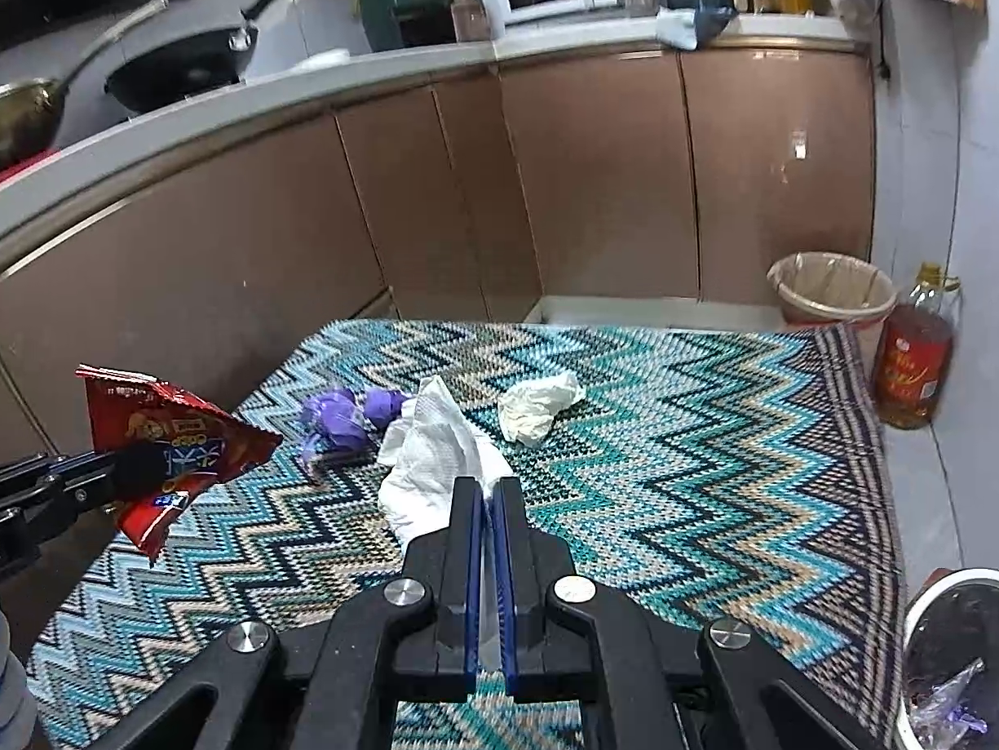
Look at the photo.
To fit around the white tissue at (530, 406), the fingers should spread 1.5 in.
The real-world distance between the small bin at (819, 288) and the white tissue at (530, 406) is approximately 35.5 in.
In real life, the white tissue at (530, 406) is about 2.7 in long.
